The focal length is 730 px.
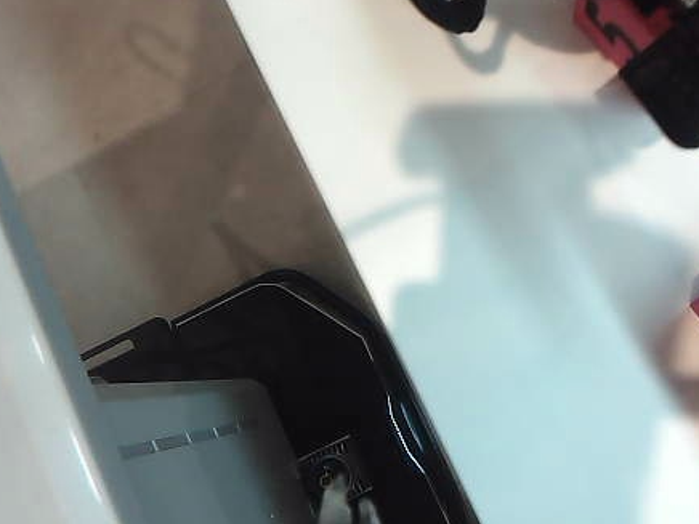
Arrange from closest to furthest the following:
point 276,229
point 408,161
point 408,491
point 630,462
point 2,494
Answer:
1. point 630,462
2. point 408,161
3. point 2,494
4. point 408,491
5. point 276,229

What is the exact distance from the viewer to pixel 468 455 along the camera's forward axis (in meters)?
0.281

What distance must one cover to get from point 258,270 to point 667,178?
86.7 centimetres

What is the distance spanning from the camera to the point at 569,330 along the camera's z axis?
10.85 inches

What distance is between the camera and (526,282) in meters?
0.281

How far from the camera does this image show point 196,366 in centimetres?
96.9

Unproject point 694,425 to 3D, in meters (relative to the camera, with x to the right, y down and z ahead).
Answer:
(0.128, 0.061, 0.263)

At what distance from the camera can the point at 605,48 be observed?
0.267 meters

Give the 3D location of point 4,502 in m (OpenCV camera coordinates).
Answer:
(-0.144, 0.101, 0.326)

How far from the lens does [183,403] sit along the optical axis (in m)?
0.695

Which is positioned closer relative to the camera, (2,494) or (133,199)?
(2,494)

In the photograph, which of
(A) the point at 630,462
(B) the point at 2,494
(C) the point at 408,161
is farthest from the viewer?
(B) the point at 2,494

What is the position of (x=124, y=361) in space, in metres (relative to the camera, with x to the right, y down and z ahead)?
(-0.293, 0.130, 0.996)

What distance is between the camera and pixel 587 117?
27.9 centimetres

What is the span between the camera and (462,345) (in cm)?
28.5

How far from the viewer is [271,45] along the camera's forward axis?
1.031ft

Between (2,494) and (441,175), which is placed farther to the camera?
(2,494)

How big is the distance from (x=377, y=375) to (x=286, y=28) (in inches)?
25.58

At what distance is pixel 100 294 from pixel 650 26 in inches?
41.55

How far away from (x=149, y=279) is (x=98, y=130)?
0.251m

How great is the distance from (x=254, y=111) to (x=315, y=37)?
0.823m

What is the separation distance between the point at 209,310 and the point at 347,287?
19.8 cm

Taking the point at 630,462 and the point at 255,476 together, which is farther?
the point at 255,476
